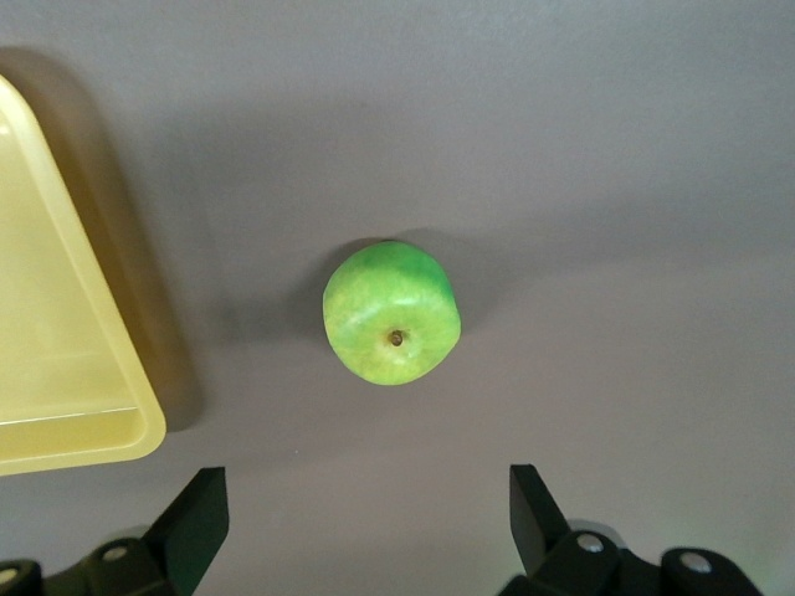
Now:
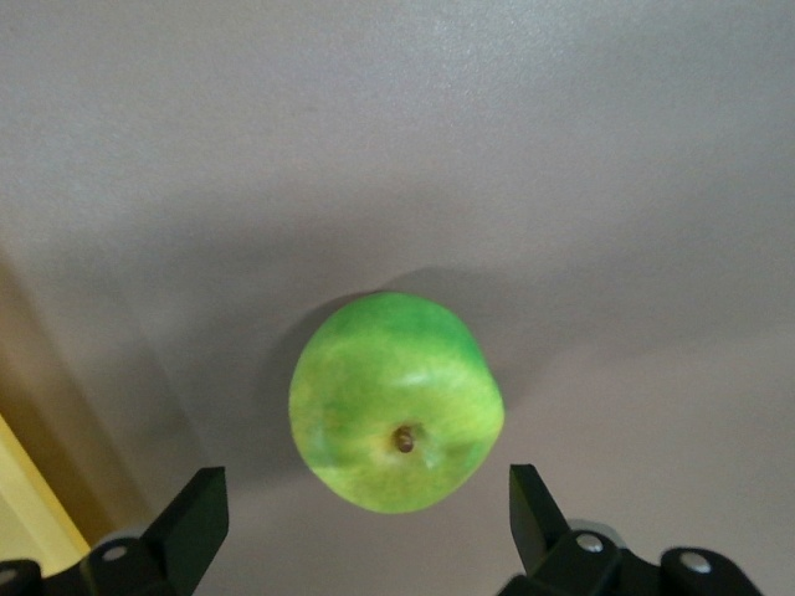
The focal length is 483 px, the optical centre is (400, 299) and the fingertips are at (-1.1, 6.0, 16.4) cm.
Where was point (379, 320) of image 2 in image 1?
[393, 261]
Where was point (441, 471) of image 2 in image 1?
[416, 360]
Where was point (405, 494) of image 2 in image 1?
[391, 372]
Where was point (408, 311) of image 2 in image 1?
[411, 257]
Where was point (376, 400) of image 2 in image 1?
[386, 310]
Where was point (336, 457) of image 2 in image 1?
[353, 342]
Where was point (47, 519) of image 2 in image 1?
[131, 349]
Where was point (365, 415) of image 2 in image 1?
[377, 318]
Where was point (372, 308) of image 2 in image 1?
[388, 252]
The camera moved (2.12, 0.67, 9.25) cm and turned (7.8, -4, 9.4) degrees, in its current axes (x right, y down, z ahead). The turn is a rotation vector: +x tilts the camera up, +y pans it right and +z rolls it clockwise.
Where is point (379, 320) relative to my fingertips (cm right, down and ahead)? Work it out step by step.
Same point in image 1: (393, 261)
Lens distortion: small
Without the rotation = (393, 261) rotated by (-7.8, 4, -9.4) degrees = (426, 325)
Disparity in x = 426 − 379 = 47 px
Pixels from centre = 426 − 400 = 26 px
Depth = (focal length × move right − pixels from centre × move ahead) / disparity = (483 × 2.12 − 26 × 9.25) / 47 = (1023.96 − 240.5) / 47 = 783.46 / 47 = 16.7 cm
Right of the camera = (x − centre x) × depth / focal length = (379 − 400) × 16.7 / 483 = -0.7 cm
Down from the camera = (y − centre y) × depth / focal length = (320 − 299) × 16.7 / 483 = 0.7 cm
From the fingertips = (right, down, depth) − fingertips = (-0.7, 0.7, 16.7) − (-1.1, 6.0, 16.4) = (0.4, -5.3, 0.3) cm
Is that point where the fingertips would close? no
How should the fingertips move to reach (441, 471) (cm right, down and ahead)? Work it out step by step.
Same point in image 1: (416, 360)
Lens distortion: small
Without the rotation = (416, 360) rotated by (-7.8, 4, -9.4) degrees = (466, 422)
Disparity in y = 422 − 471 = -49 px
Pixels from centre = 422 − 299 = 123 px
Depth = (focal length × move down − pixels from centre × move ahead) / disparity = (483 × 0.67 − 123 × 9.25) / (-49) = (323.61 − 1137.75) / (-49) = -814.14 / (-49) = 16.6 cm
Right of the camera = (x − centre x) × depth / focal length = (441 − 400) × 16.6 / 483 = 1.4 cm
Down from the camera = (y − centre y) × depth / focal length = (471 − 299) × 16.6 / 483 = 5.9 cm
From the fingertips = (right, down, depth) − fingertips = (1.4, 5.9, 16.6) − (-1.1, 6.0, 16.4) = (2.5, -0.1, 0.2) cm
Is that point where the fingertips would close? maybe
